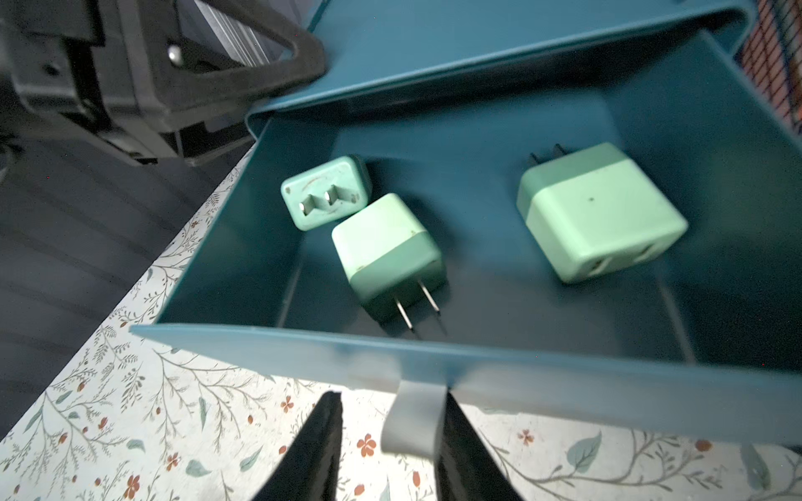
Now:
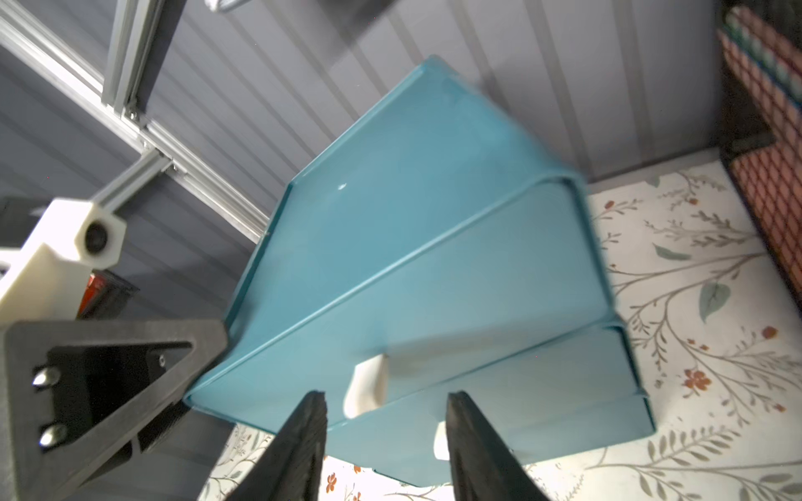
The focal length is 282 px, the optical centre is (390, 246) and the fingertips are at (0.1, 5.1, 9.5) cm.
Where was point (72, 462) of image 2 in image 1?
[197, 92]
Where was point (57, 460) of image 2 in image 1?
[185, 81]
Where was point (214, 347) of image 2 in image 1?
[314, 64]
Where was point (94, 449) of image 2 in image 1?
[215, 93]
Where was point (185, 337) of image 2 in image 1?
[288, 38]
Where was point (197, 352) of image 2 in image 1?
[299, 60]
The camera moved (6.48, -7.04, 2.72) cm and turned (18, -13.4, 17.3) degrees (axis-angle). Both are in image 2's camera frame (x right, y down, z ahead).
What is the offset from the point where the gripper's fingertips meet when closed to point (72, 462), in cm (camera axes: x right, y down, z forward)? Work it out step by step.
In image 1: (197, 92)
Lens distortion: small, but non-square pixels can throw off triangulation
Estimated depth ≈ 10.1 cm
Right of the camera ≈ -11.5 cm
Down from the camera ≈ 7.3 cm
From the fingertips = (right, down, depth) - fingertips = (-11.5, 7.3, 10.1) - (0.1, 5.1, 9.5) = (-11.6, 2.2, 0.6) cm
Is that point where the fingertips would close? no
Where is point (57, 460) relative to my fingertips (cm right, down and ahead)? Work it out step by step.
In image 1: (185, 81)
Lens distortion: small, but non-square pixels can throw off triangulation
Estimated depth ≈ 9.9 cm
Right of the camera ≈ -11.8 cm
Down from the camera ≈ 7.1 cm
From the fingertips = (right, down, depth) - fingertips = (-11.8, 7.1, 9.9) - (0.1, 5.1, 9.5) = (-11.9, 2.0, 0.4) cm
Is that point where the fingertips would close? no
